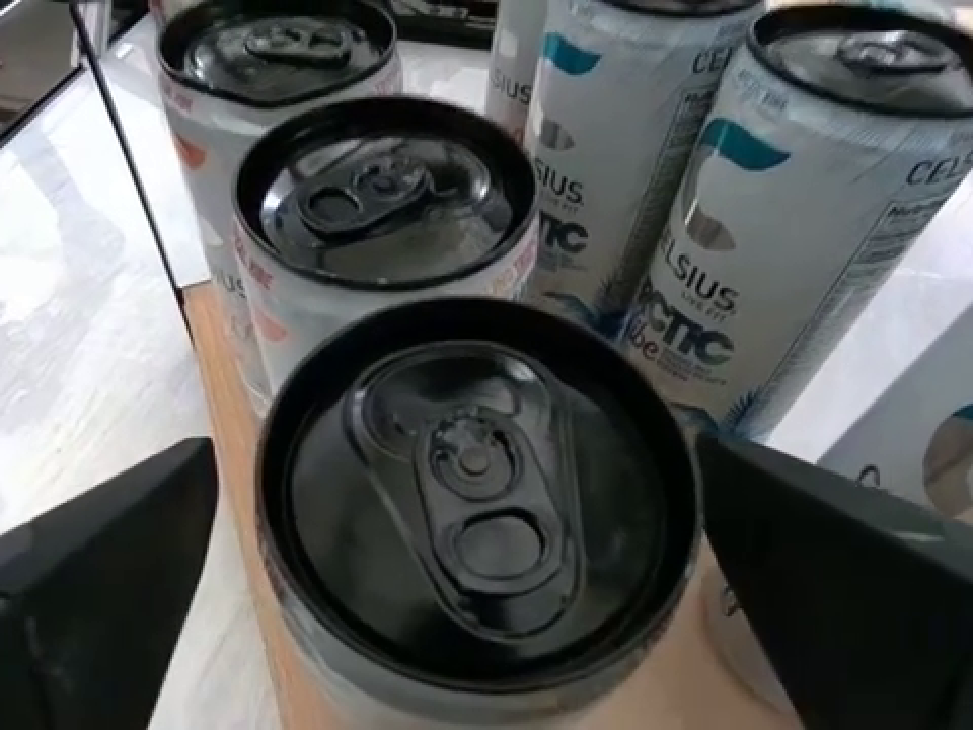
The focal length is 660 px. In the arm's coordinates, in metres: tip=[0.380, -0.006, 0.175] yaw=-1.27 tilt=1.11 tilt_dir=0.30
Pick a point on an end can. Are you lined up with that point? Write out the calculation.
End can: at (477, 487)
Where the gripper would land if lowered vertically: (453, 474)
Gap right in the picture ≈ 0.001 m
Gap up in the picture ≈ -0.015 m
Picture right, in the arm's axes = (cos(yaw), sin(yaw)) = (cos(-1.27), sin(-1.27)) = (0.296, -0.955)
Picture up, in the arm's axes = (-sin(yaw), cos(yaw)) = (0.955, 0.296)
Move = gap right * picture right + gap up * picture up = 0.001 * (0.296, -0.955) + (-0.015) * (0.955, 0.296) = (-0.014, -0.005) m
Target = tip + move = (0.380, -0.006) + (-0.014, -0.005) = (0.366, -0.011) m
Distance to move = sqrt((-0.014)^2 + (-0.005)^2) = 0.015 m
Lined up (within 0.02 m)? 0.015 < 0.02, so yes
